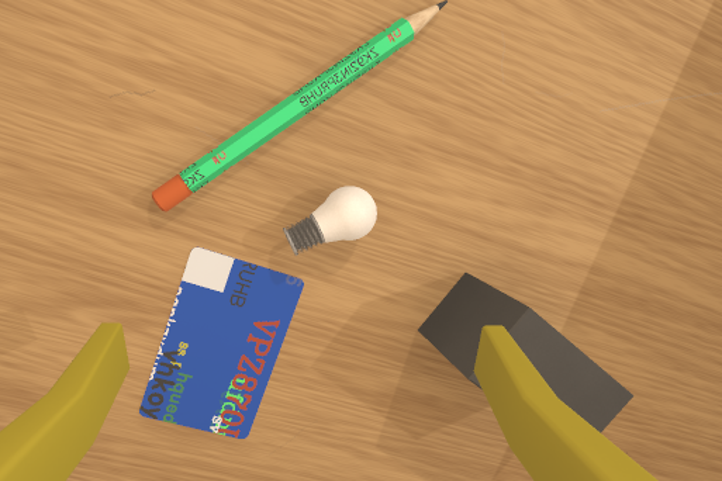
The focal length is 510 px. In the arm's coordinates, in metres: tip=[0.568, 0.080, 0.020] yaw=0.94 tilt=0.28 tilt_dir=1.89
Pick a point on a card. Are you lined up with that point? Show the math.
Card: pixel (220, 343)
Spot straight below the gripper: (259, 244)
Error right in the image ≈ -0.019 m
Error up in the image ≈ -0.047 m
Image right, in the arm's axes = (cos(yaw), sin(yaw)) = (cos(0.94), sin(0.94)) = (0.590, 0.808)
Image up, in the arm's axes = (-sin(yaw), cos(yaw)) = (-0.808, 0.590)
Move = error right × image right + error up × image up = -0.019 × (0.590, 0.808) + (-0.047) × (-0.808, 0.590) = (0.027, -0.043) m
Target = tip + move = (0.568, 0.080) + (0.027, -0.043) = (0.595, 0.037) m
Length of the move = √(0.027² + (-0.043)²) = 0.051 m
Lined up (within 0.02 m)? 0.051 ≥ 0.02, so no
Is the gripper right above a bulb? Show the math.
Bulb: pixel (335, 220)
Spot straight below the gripper: (259, 244)
Error right in the image ≈ 0.030 m
Error up in the image ≈ 0.013 m
Image right, in the arm's axes = (cos(yaw), sin(yaw)) = (cos(0.94), sin(0.94)) = (0.590, 0.808)
Image up, in the arm's axes = (-sin(yaw), cos(yaw)) = (-0.808, 0.590)
Move = error right × image right + error up × image up = 0.030 × (0.590, 0.808) + 0.013 × (-0.808, 0.590) = (0.007, 0.032) m
Target = tip + move = (0.568, 0.080) + (0.007, 0.032) = (0.575, 0.112) m
Length of the move = √(0.007² + 0.032²) = 0.033 m
Lined up (within 0.02 m)? 0.033 ≥ 0.02, so no
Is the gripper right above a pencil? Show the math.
Pencil: pixel (292, 108)
Spot straight below the gripper: (259, 244)
Error right in the image ≈ 0.013 m
Error up in the image ≈ 0.058 m
Image right, in the arm's axes = (cos(yaw), sin(yaw)) = (cos(0.94), sin(0.94)) = (0.590, 0.808)
Image up, in the arm's axes = (-sin(yaw), cos(yaw)) = (-0.808, 0.590)
Move = error right × image right + error up × image up = 0.013 × (0.590, 0.808) + 0.058 × (-0.808, 0.590) = (-0.039, 0.045) m
Target = tip + move = (0.568, 0.080) + (-0.039, 0.045) = (0.529, 0.125) m
Length of the move = √((-0.039)² + 0.045²) = 0.060 m
Lined up (within 0.02 m)? 0.060 ≥ 0.02, so no
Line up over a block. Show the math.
Block: pixel (534, 338)
Spot straight below the gripper: (259, 244)
Error right in the image ≈ 0.103 m
Error up in the image ≈ -0.030 m
Image right, in the arm's axes = (cos(yaw), sin(yaw)) = (cos(0.94), sin(0.94)) = (0.590, 0.808)
Image up, in the arm's axes = (-sin(yaw), cos(yaw)) = (-0.808, 0.590)
Move = error right × image right + error up × image up = 0.103 × (0.590, 0.808) + (-0.030) × (-0.808, 0.590) = (0.085, 0.066) m
Target = tip + move = (0.568, 0.080) + (0.085, 0.066) = (0.653, 0.146) m
Length of the move = √(0.085² + 0.066²) = 0.108 m
Lined up before moving (within 0.02 m)? 0.108 ≥ 0.02, so no
